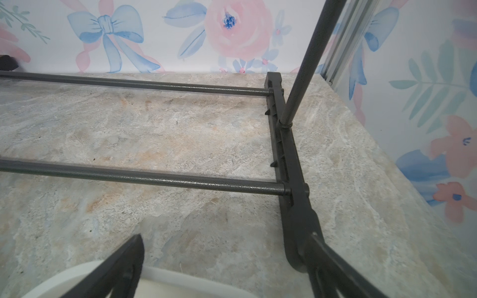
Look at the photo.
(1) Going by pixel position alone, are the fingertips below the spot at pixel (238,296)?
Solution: No
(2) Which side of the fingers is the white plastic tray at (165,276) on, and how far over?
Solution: Left: 3.5 centimetres
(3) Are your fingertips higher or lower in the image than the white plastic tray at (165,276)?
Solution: Higher
